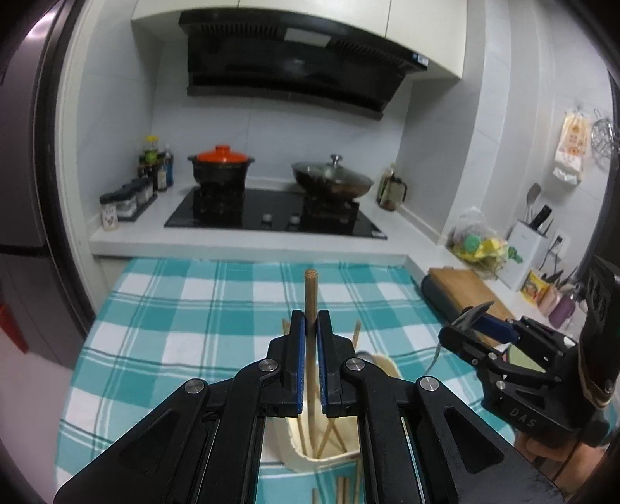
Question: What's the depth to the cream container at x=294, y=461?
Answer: 20.6 centimeters

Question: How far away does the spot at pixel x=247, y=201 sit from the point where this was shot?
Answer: 89.5 centimeters

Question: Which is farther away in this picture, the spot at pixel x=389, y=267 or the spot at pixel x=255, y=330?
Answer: the spot at pixel x=389, y=267

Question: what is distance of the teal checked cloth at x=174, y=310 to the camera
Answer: 45.2 centimeters

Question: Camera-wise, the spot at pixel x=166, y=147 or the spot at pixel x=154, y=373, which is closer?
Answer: the spot at pixel x=154, y=373

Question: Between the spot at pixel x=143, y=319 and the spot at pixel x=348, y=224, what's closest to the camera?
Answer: the spot at pixel x=143, y=319

